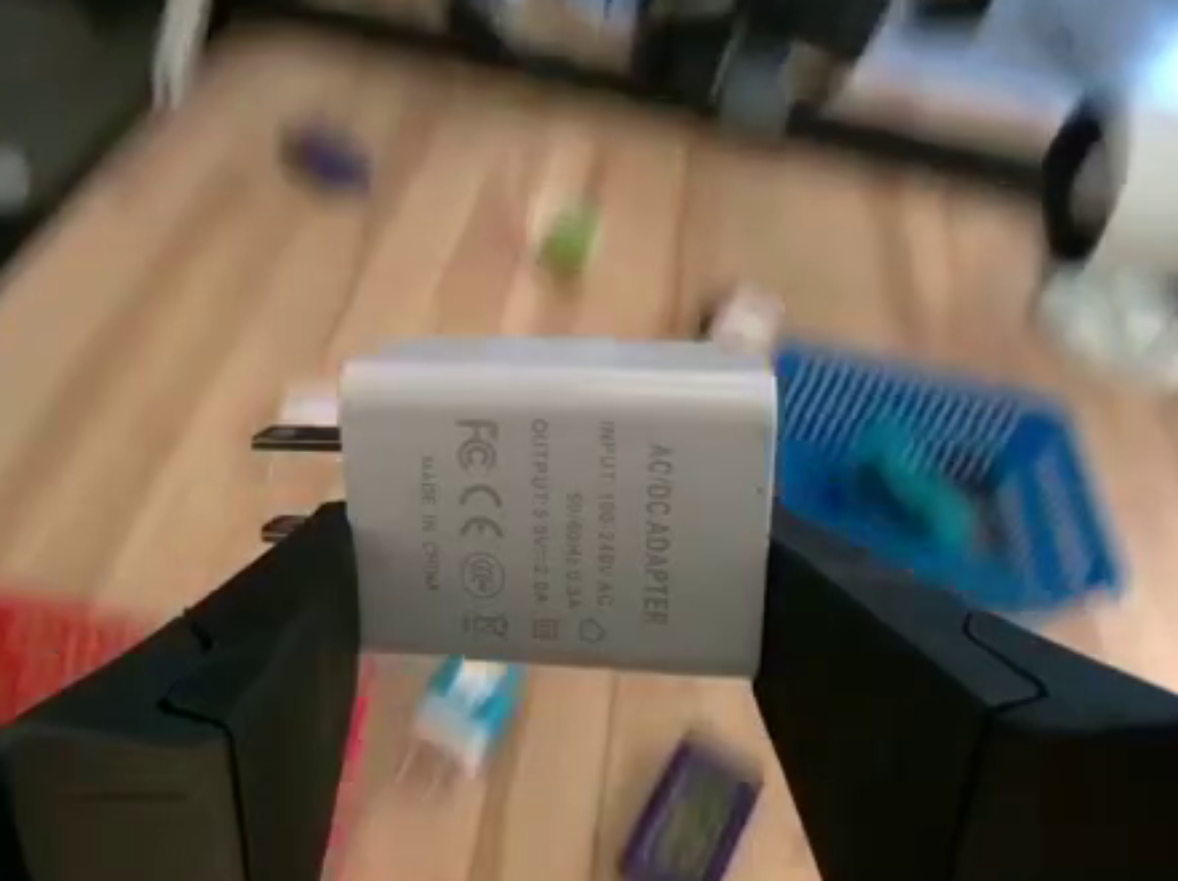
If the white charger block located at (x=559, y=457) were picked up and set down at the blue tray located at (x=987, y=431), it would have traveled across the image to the right.
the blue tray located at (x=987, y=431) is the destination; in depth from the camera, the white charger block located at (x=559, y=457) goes farther
